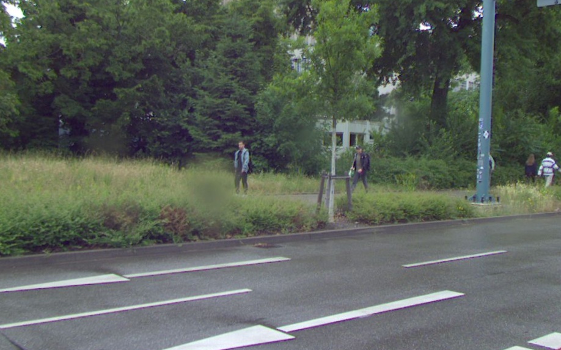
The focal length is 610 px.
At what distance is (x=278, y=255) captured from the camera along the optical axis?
9.96 m

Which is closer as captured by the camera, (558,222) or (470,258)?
(470,258)

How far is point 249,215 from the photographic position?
1172 centimetres

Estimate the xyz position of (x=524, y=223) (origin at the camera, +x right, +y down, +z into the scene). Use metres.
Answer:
(6.19, 1.18, 16.32)

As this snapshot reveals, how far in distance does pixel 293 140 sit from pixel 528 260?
14.5m

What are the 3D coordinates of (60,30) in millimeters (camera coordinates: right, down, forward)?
(-10368, -6569, 27511)

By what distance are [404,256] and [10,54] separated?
20512mm

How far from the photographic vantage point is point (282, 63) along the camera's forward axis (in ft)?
83.9

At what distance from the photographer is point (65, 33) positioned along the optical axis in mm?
26024

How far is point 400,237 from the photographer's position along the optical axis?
40.8 ft

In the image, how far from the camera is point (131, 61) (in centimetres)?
3062

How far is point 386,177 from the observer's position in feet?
85.5

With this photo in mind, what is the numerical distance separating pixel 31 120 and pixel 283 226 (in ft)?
63.7

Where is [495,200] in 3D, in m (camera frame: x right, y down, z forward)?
(5.91, 0.68, 17.59)

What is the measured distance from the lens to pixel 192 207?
10.9 m

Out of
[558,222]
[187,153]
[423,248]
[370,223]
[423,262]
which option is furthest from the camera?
[187,153]

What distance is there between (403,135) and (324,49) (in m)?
19.4

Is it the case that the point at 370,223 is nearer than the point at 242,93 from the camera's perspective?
Yes

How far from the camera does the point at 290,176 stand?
2303 cm

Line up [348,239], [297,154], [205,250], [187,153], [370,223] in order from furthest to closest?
[187,153]
[297,154]
[370,223]
[348,239]
[205,250]

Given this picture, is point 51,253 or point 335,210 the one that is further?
point 335,210

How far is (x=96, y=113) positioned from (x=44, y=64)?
3294 mm

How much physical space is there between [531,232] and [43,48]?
64.8ft
